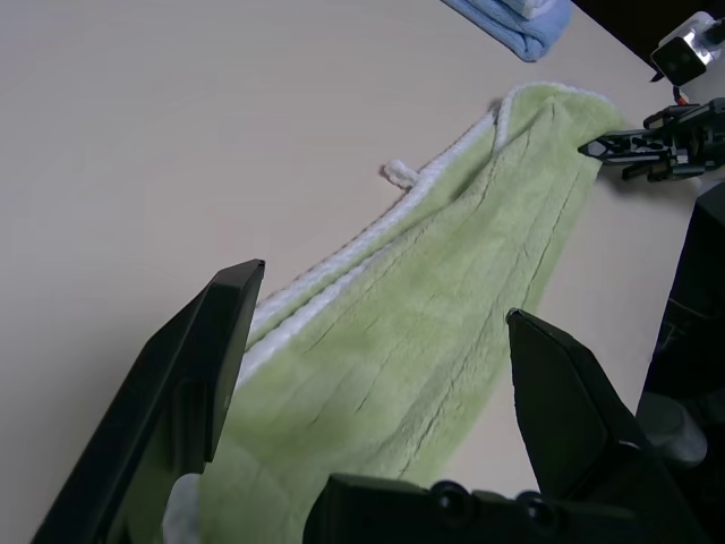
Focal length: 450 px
proximity winner the surface at (202, 348) vs the surface at (487, 109) ... The surface at (202, 348).
the surface at (486, 520) range from camera ... 57 millimeters.
the surface at (193, 279) camera distance ... 217 millimeters.
